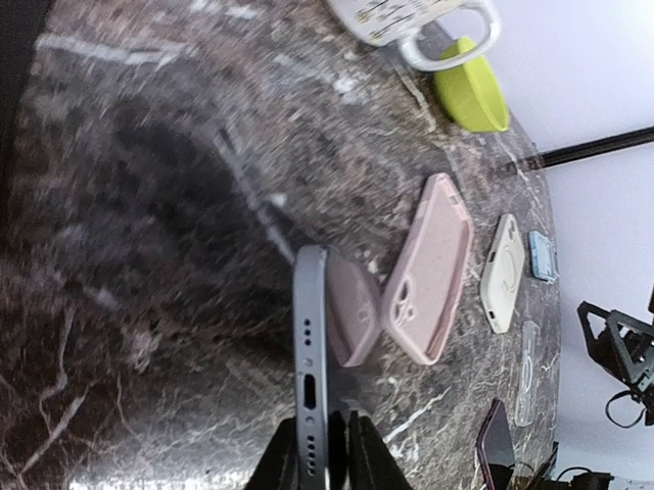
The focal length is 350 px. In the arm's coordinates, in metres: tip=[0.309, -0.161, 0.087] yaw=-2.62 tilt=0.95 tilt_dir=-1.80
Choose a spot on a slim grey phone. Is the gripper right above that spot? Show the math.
Slim grey phone: at (309, 348)
Where the gripper would land: (217, 395)
Error right in the image ≈ -0.018 m, after correcting for the viewing angle (in raw pixels, the point is right of the landing spot)
Error up in the image ≈ 0.027 m
Image right, in the arm's axes = (cos(yaw), sin(yaw)) = (cos(-2.62), sin(-2.62)) = (-0.867, -0.498)
Image up, in the arm's axes = (-sin(yaw), cos(yaw)) = (0.498, -0.867)
Move = error right * image right + error up * image up = -0.018 * (-0.867, -0.498) + 0.027 * (0.498, -0.867) = (0.029, -0.014) m
Target = tip + move = (0.309, -0.161) + (0.029, -0.014) = (0.338, -0.175) m
Length of the move = sqrt(0.029^2 + (-0.014)^2) = 0.032 m
Lined up (within 0.02 m)? 0.032 >= 0.02, so no
